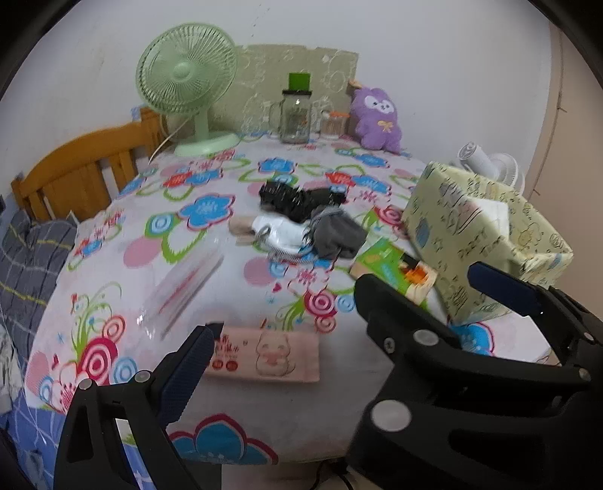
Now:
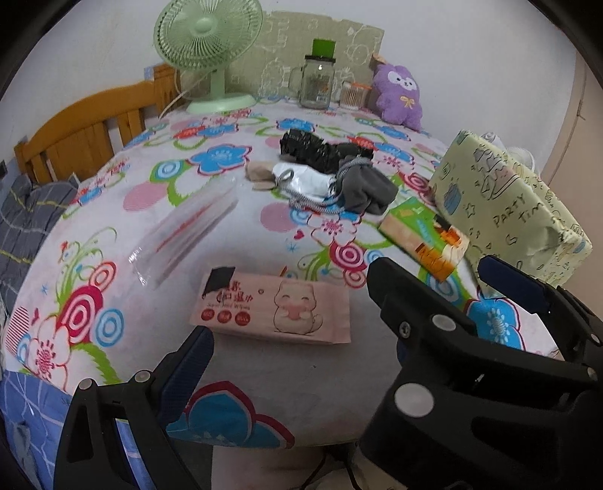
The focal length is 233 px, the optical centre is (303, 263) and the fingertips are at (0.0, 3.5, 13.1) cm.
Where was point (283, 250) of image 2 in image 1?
[263, 303]
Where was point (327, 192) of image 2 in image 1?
[302, 242]
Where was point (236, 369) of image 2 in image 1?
[229, 404]
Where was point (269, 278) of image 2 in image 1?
[252, 331]
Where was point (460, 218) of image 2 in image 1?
[429, 252]
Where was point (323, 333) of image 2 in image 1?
[296, 374]
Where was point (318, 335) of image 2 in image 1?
[292, 376]
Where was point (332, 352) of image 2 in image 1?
[305, 389]
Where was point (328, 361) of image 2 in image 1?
[302, 395]
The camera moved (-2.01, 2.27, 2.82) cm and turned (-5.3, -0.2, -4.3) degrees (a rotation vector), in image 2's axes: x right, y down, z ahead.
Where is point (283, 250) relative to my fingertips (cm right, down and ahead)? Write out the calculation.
Same point in image 1: (263, 303)
Lens distortion: small
Corrected for the turn = (263, 303) rotated by (5.3, 0.2, 4.3) degrees = (262, 278)
Disparity in y = 278 - 250 = 28 px
Pixels from centre = 278 - 263 = 15 px
Depth = (focal length * move down - pixels from centre * move ahead) / disparity = (233 * 2.27 - 15 * 2.82) / 28 = (528.91 - 42.3) / 28 = 486.61 / 28 = 17.4 cm
Right of the camera = (x - centre x) * depth / focal length = (283 - 303) * 17.4 / 233 = -1.5 cm
Down from the camera = (y - centre y) * depth / focal length = (250 - 263) * 17.4 / 233 = -1.0 cm
Offset = (right, down, depth) - fingertips = (-1.5, -1.0, 17.4) - (0.0, 3.5, 13.1) = (-1.5, -4.5, 4.3) cm
Would the fingertips close on that exact spot? no
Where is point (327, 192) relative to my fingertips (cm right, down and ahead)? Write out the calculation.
Same point in image 1: (302, 242)
Lens distortion: too large to triangulate
Estimated depth ~ 20.5 cm
Right of the camera ~ 2.2 cm
Down from the camera ~ -6.5 cm
Offset = (right, down, depth) - fingertips = (2.2, -6.5, 20.5) - (0.0, 3.5, 13.1) = (2.2, -10.0, 7.4) cm
Would the fingertips close on that exact spot? no
